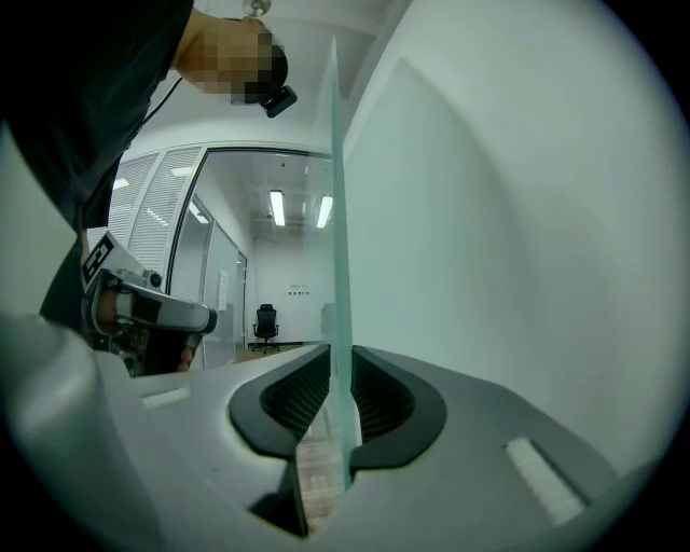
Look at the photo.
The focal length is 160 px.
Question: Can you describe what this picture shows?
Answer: A wide-angle view from a gripper holding a thin, clear greenish sheet upright between its black pads, with a person in dark clothes on the left and a bright office room behind.

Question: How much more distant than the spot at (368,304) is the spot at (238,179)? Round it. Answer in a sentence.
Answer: The extra depth of the spot at (238,179) over the spot at (368,304) is 162 cm.

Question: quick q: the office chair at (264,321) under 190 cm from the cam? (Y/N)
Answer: N

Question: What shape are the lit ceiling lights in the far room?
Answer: Long, thin rectangles

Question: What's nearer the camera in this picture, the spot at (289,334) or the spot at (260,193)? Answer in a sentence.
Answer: The spot at (289,334) and the spot at (260,193) differ in depth, and the closer of them is the spot at (260,193).

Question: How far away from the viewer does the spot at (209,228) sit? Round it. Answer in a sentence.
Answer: The estimated depth of the spot at (209,228) from the camera is 161 cm.

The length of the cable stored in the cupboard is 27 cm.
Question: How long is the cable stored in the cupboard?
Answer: The cable in the cupboard is 27 cm long.

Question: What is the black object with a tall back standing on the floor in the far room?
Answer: It is an office chair.

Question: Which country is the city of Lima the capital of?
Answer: Peru

